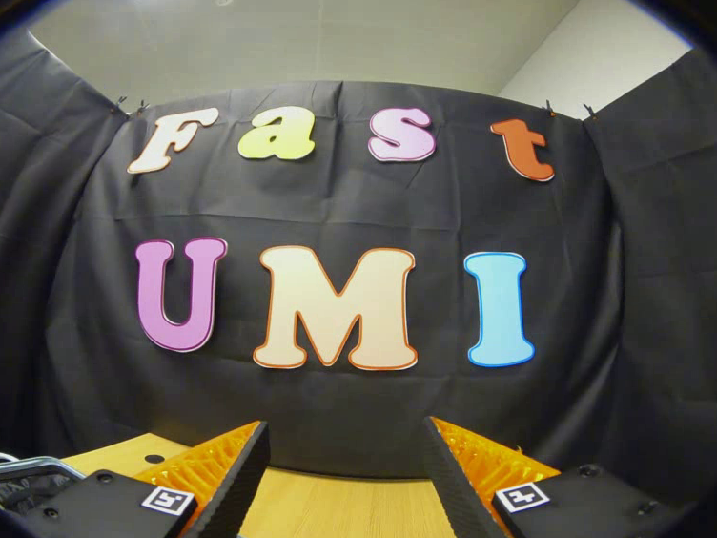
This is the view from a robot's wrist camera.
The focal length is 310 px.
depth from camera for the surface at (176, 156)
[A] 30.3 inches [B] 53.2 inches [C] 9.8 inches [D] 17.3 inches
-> A
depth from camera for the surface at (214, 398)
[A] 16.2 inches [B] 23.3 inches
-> B
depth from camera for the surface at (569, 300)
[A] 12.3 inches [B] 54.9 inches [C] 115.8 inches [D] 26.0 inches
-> D
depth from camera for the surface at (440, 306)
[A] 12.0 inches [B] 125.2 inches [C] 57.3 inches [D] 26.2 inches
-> D
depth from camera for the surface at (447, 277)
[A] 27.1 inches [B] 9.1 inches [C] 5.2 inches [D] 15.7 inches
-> A
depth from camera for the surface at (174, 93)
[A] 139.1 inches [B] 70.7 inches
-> B
